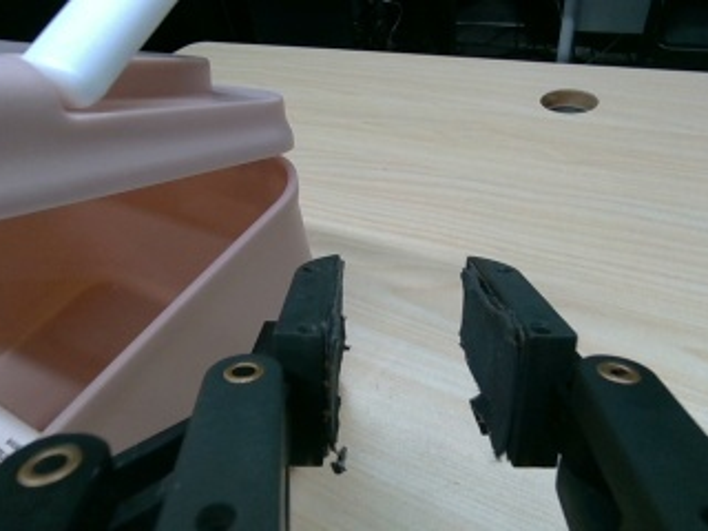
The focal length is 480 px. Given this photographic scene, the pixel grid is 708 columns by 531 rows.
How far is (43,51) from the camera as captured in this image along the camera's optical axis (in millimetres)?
120

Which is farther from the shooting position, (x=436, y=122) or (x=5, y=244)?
(x=436, y=122)

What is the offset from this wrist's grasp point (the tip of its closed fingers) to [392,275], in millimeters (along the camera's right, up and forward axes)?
(14, 0, 192)

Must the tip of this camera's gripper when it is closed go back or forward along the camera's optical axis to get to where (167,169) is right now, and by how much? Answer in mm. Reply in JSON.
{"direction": "forward", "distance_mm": 32}

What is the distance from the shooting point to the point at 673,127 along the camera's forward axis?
38.4 centimetres

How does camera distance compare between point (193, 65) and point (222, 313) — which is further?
point (193, 65)

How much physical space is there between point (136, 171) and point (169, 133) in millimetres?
16

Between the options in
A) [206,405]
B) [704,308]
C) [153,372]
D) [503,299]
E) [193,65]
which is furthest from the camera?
[704,308]

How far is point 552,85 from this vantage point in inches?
18.34

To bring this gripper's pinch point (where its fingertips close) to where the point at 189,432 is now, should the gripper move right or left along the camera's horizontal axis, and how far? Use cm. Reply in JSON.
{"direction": "left", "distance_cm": 3.1}

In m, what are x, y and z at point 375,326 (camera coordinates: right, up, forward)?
(0.012, -0.035, 0.276)

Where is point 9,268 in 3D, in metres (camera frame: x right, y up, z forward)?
(-0.205, -0.002, 0.288)

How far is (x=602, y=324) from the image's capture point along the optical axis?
0.837 ft

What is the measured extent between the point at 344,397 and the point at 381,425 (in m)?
0.025

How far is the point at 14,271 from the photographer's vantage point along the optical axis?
290mm

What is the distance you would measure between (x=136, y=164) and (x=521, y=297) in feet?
0.361

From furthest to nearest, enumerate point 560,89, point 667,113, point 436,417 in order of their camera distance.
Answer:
point 560,89, point 667,113, point 436,417

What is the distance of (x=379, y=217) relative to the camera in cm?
34.8

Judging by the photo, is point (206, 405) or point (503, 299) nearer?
point (206, 405)

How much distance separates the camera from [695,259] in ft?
0.911

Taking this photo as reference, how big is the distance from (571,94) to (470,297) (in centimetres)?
43.6

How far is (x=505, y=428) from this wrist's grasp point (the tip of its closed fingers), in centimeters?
4.1

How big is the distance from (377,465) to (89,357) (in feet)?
0.604

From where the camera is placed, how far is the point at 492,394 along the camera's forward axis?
8.6cm

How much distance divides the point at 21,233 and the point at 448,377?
26.1cm

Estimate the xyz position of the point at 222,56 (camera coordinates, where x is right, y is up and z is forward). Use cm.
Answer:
(-17.8, 28.4, 65.4)

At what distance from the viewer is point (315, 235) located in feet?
1.129
